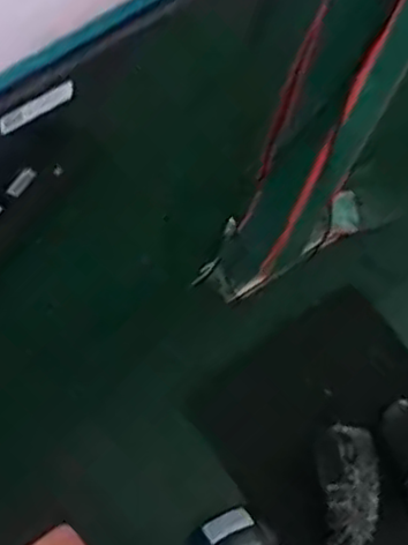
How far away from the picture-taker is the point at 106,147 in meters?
0.687

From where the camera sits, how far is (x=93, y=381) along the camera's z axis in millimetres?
673

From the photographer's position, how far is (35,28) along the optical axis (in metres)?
0.248

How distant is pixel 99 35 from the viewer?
0.910 ft

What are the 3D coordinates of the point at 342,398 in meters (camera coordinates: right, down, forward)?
(0.127, 0.117, 0.687)

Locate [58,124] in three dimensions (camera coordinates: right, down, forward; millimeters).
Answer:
(-128, -125, 679)

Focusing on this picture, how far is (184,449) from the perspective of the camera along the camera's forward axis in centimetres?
67.0

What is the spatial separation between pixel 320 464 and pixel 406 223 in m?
0.236

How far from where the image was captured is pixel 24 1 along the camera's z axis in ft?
0.768

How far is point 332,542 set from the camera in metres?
0.624

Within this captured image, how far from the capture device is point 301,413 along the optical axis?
0.686 m

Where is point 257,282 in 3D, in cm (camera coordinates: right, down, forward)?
(5.0, 1.2, 72.9)

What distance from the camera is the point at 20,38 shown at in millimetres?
247
